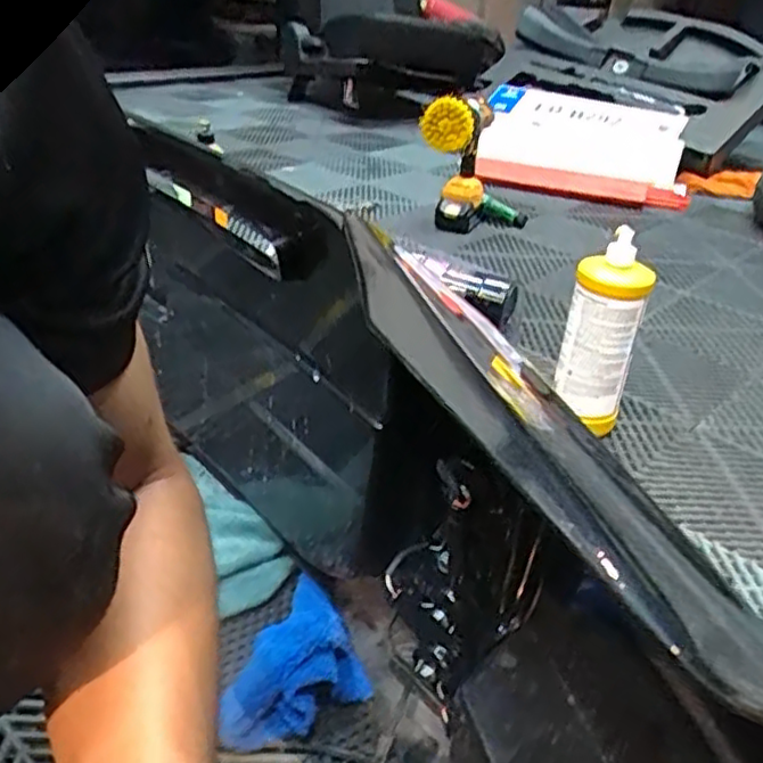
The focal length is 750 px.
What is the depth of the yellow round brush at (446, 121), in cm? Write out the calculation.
Opposite edges: (446, 95), (446, 153)
True size parallel to the image plane ~ 11.3 cm
Size in pixels = 153 - 95 = 58 px
Depth = focal length * true size / size in pixels = 750 * 11.3 / 58 = 146.1 cm
